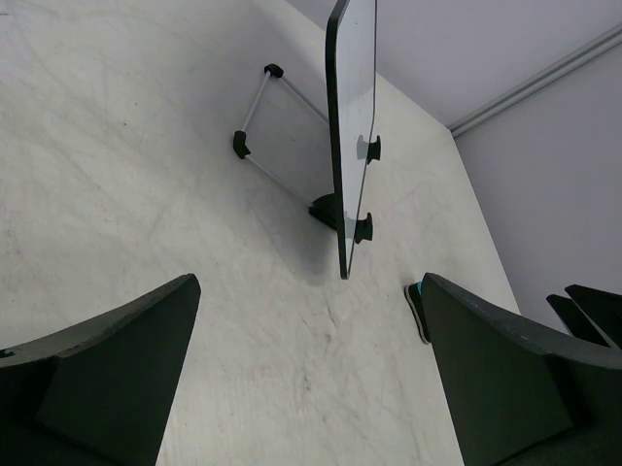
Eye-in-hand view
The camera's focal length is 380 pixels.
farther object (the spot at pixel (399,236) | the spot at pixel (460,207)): The spot at pixel (460,207)
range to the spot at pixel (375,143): 488 mm
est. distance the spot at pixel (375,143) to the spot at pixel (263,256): 255 mm
